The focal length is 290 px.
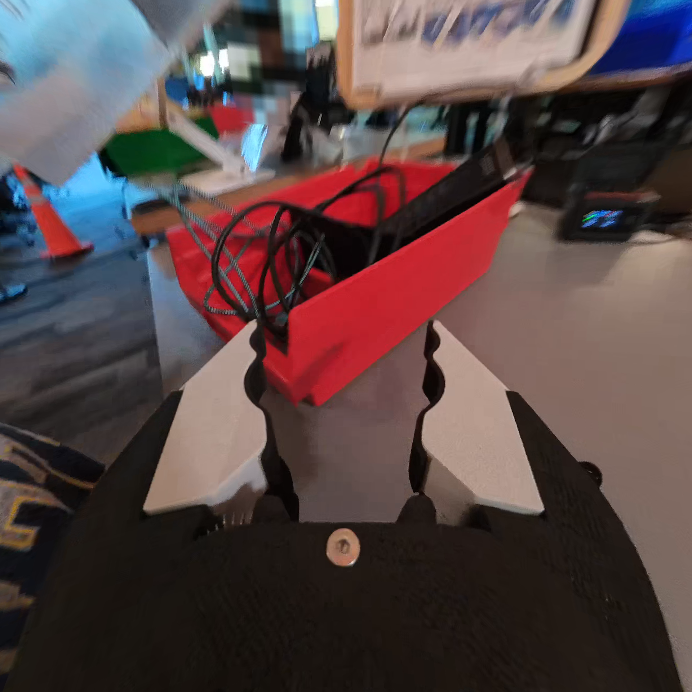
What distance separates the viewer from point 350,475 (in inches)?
7.52

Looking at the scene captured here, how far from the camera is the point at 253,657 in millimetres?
39

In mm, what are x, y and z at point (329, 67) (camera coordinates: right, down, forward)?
(-44, -767, 799)

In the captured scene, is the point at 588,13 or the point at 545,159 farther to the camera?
the point at 545,159

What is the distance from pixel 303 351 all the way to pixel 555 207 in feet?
1.840

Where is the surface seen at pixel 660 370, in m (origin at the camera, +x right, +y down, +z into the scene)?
(0.239, 0.018, 0.221)

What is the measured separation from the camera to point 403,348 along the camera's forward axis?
0.270 m

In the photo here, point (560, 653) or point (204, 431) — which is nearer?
point (560, 653)

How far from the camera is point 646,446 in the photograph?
0.181m

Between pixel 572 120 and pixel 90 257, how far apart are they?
11.883ft

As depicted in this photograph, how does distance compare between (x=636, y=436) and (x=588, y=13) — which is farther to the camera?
(x=588, y=13)

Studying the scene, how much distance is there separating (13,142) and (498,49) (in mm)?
495

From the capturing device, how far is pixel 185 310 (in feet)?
1.198

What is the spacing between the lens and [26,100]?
0.176 m

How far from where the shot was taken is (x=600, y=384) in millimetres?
218

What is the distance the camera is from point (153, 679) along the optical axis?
3.8 cm

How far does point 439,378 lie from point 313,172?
2.144ft

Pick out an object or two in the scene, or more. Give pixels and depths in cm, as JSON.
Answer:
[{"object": "red bin", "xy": [374, 318], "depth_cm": 20.9}, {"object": "black hub", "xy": [449, 194], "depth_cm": 28.7}, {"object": "grey table", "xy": [562, 337], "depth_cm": 25.8}]
